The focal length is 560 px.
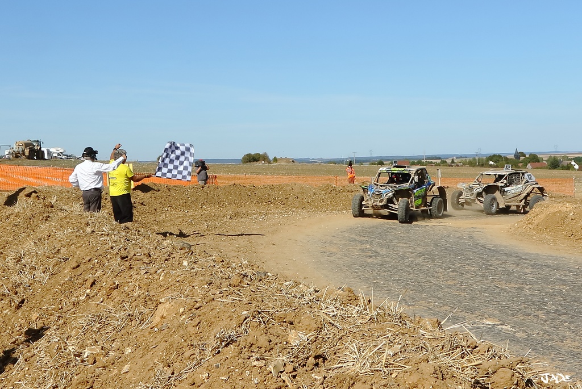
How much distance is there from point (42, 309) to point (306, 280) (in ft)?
13.0

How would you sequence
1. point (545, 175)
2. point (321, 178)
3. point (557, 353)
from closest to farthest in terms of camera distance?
1. point (557, 353)
2. point (321, 178)
3. point (545, 175)

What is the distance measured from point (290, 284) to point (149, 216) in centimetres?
1183

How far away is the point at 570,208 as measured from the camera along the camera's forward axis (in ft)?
47.6

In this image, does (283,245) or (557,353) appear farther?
(283,245)

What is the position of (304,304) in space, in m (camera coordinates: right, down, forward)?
(0.13, 1.03, 5.25)

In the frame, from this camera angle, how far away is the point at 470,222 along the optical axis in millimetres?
17438

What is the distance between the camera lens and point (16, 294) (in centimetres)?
718

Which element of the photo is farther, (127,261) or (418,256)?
(418,256)

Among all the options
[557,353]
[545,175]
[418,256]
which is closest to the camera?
[557,353]

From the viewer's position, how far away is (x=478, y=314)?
23.0 feet

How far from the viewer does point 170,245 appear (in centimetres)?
827

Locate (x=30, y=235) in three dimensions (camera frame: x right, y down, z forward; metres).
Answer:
(-4.28, 0.67, 9.21)

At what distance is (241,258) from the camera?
35.2ft

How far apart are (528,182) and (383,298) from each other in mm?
14377

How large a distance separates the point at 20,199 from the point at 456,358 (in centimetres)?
1101

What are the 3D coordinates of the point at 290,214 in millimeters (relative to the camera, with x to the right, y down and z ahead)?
(-28, 670, 18344)

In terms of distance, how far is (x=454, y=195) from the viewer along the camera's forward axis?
20875mm

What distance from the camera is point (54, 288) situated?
22.7 ft

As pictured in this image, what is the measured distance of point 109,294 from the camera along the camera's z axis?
636 centimetres

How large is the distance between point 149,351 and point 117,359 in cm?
36

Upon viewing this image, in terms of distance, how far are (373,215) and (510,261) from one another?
301 inches

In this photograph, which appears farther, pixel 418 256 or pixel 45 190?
pixel 45 190
